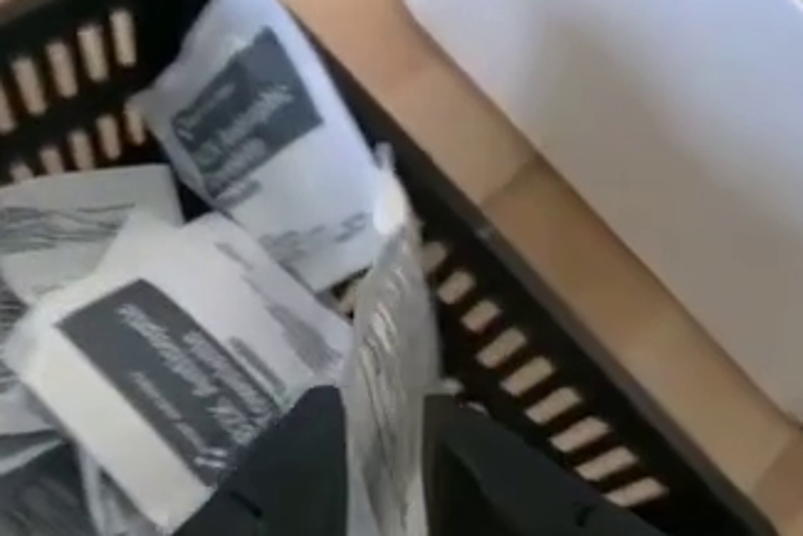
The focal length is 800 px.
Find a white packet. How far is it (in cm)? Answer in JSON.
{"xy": [245, 107], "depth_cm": 15.1}
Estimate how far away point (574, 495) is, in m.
0.075
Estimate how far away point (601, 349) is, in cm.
13.5
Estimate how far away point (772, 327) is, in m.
0.182
